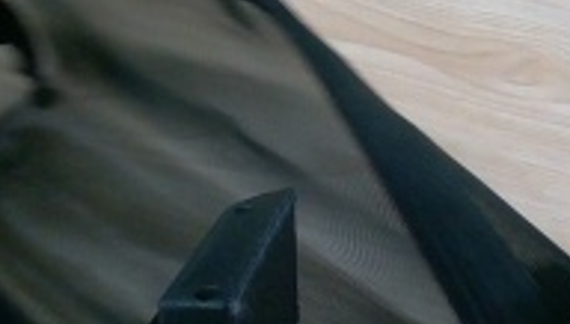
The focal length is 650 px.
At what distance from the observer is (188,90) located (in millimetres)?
232

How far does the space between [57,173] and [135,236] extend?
3.9 cm

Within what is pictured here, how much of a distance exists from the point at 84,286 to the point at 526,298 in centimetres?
12.3

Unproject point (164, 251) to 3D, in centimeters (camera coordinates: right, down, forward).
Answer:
(-3.4, 2.6, 19.4)

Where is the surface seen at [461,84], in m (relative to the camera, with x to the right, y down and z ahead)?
(0.061, -0.027, 0.219)

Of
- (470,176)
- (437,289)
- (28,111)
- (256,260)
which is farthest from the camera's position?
(28,111)

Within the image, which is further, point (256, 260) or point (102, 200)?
point (102, 200)

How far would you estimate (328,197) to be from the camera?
197 mm

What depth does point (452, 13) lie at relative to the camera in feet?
0.792

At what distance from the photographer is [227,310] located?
70 millimetres

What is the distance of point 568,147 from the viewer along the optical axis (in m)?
0.196

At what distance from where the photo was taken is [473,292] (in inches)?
6.57

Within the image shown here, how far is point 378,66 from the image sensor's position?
0.229 meters

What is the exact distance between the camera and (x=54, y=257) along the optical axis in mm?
199

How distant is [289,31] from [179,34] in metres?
0.040

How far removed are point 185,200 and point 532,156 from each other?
0.359 ft

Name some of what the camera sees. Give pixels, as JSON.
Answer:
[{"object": "black mesh pouch", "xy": [126, 182]}]

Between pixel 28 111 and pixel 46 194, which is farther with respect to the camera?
pixel 28 111
